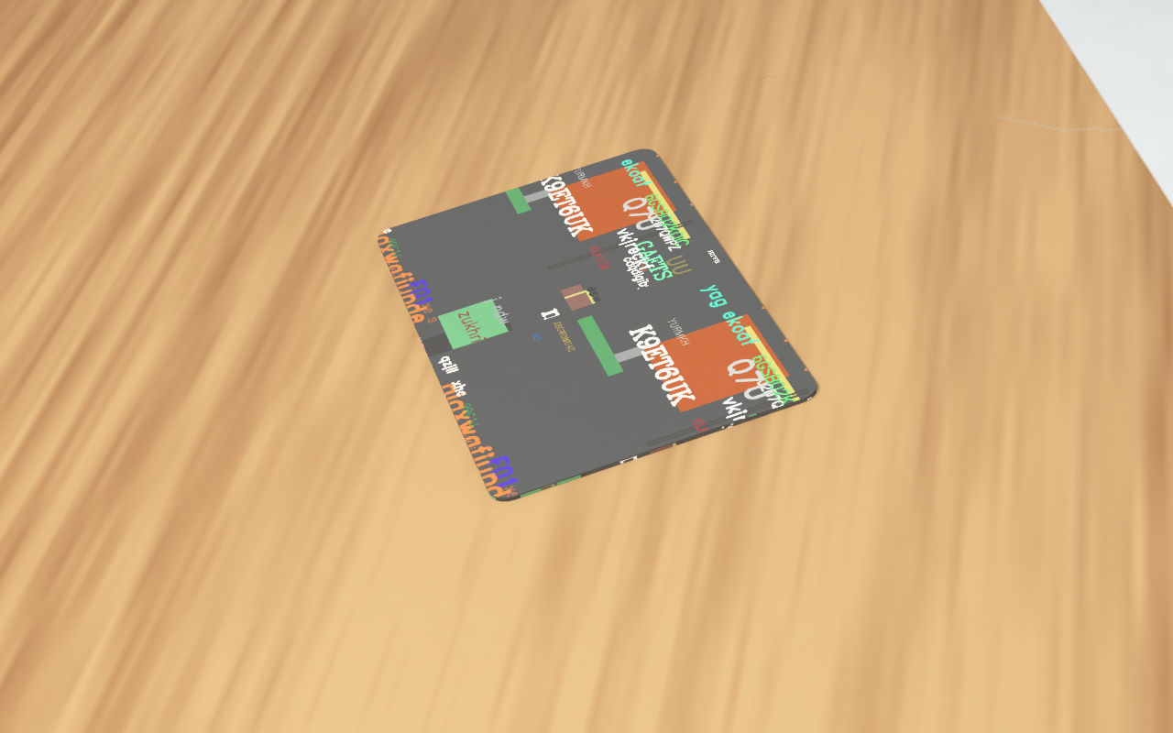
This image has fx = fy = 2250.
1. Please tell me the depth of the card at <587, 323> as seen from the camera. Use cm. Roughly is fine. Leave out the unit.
38
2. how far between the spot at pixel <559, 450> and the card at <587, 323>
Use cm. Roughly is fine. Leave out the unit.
3
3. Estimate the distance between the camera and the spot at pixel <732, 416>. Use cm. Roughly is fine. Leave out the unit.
35
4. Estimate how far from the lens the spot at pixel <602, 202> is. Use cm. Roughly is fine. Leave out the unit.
41
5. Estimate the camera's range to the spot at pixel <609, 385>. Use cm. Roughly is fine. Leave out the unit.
36
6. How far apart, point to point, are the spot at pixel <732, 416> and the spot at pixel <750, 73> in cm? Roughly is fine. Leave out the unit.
11
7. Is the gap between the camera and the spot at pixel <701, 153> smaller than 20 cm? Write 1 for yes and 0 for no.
0
